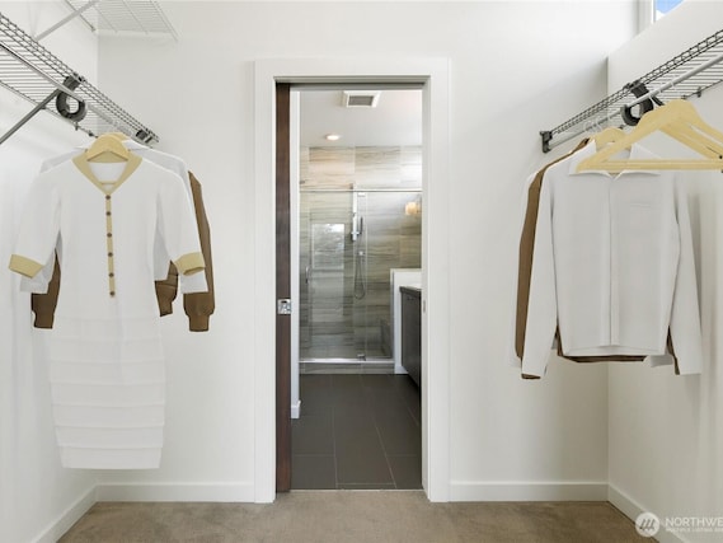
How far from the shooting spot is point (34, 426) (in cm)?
188

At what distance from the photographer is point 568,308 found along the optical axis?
1762mm

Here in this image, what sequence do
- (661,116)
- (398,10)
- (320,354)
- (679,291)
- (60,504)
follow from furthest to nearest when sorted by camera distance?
(320,354) > (398,10) > (60,504) > (679,291) > (661,116)

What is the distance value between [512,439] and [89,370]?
6.27 ft

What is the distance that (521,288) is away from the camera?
1.82m

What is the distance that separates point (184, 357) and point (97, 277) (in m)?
0.97

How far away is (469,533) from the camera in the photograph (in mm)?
2130

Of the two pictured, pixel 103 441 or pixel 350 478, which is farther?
pixel 350 478

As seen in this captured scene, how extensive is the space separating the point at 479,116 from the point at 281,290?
1.31 metres

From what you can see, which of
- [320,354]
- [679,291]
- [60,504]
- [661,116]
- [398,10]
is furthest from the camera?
[320,354]

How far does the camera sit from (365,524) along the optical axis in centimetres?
218

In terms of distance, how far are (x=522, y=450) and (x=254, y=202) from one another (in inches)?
70.5

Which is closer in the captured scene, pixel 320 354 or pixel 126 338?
pixel 126 338

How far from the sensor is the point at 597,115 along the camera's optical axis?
7.73 ft

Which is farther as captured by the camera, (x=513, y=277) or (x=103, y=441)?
(x=513, y=277)

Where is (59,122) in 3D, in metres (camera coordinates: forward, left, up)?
(2.04, 1.28, 0.63)

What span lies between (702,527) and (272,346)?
1859 millimetres

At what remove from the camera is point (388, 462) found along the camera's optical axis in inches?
114

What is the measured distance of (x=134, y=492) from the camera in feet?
7.72

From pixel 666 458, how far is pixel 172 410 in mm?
2194

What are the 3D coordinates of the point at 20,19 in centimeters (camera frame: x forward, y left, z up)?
(178, 127, 93)

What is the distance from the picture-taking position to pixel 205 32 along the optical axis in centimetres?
237

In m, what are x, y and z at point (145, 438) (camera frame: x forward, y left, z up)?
(1.55, 0.69, -0.53)
